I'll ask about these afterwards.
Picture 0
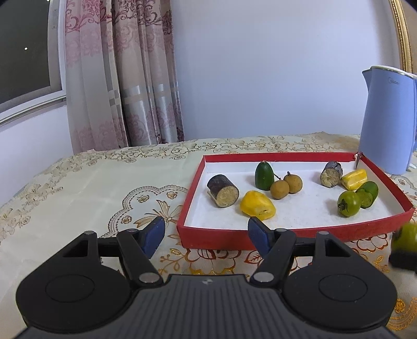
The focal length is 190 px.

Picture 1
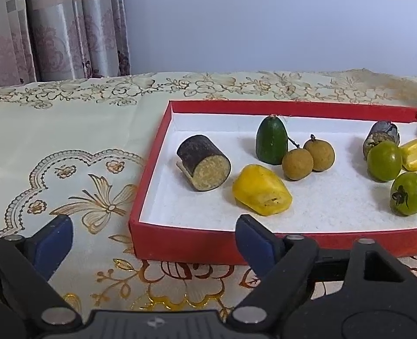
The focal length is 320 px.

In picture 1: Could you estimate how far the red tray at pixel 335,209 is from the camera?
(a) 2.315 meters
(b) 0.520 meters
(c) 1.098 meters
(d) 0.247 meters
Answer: d
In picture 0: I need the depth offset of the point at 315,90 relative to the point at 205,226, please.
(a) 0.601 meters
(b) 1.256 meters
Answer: a
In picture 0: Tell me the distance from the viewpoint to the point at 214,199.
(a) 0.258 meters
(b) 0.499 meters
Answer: a
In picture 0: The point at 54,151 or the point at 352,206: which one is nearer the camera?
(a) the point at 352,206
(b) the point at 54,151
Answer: a
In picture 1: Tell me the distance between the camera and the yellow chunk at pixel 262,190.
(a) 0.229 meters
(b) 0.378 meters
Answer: a
